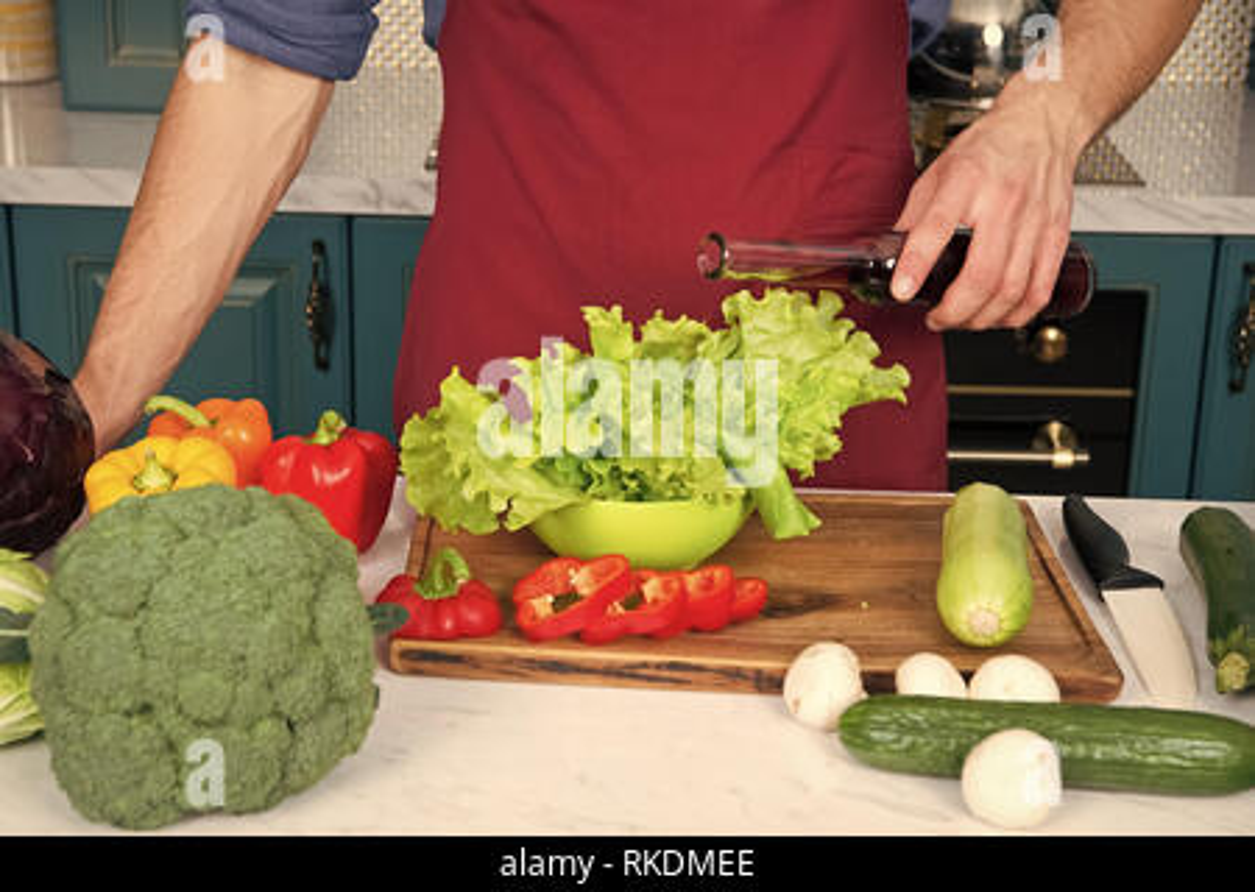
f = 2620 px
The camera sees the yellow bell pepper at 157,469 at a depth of 1.59 m.
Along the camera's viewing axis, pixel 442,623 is 1.51 m out.
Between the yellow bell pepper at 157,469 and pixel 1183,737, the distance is 0.63 m.
